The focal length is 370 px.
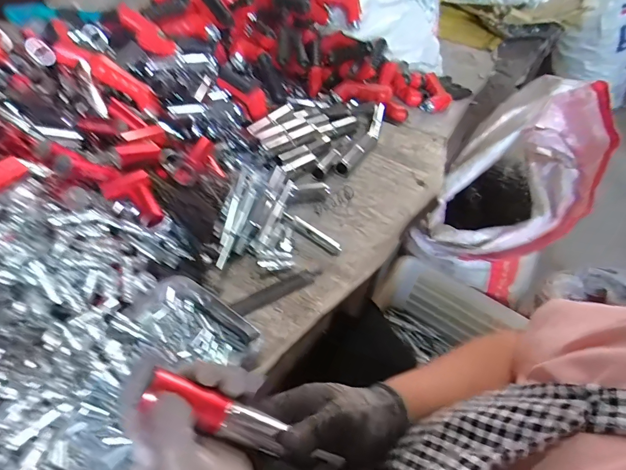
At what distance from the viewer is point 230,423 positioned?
28.6 centimetres

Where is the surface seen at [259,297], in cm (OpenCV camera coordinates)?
(-7.6, 8.8, 51.8)

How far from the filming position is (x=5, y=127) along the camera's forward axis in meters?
0.510

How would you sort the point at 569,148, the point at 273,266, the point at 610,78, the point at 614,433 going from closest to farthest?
the point at 614,433 < the point at 273,266 < the point at 569,148 < the point at 610,78

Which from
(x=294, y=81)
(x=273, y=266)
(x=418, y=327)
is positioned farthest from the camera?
(x=418, y=327)

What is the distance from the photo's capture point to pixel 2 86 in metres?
0.581

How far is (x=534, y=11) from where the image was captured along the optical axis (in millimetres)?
1200

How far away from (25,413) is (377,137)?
0.723 meters

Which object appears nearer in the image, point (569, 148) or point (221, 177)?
point (221, 177)

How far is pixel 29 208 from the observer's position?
44.7cm

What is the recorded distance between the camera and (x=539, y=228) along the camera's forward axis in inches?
29.24

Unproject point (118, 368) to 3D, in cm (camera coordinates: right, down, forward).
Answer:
(-22.1, 15.1, 41.4)

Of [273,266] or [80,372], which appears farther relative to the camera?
[273,266]

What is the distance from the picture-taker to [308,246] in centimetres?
58.1

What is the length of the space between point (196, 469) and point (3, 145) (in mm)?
506

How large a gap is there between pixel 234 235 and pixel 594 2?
1.644m

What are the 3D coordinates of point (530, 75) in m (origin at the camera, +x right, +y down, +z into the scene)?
(0.711, -0.520, 1.193)

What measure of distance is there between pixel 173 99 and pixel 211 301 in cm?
44.2

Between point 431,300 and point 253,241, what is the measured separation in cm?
64.6

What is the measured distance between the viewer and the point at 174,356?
0.444 m

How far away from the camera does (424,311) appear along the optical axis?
106.0 cm

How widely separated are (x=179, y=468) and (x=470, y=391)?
27.4 cm
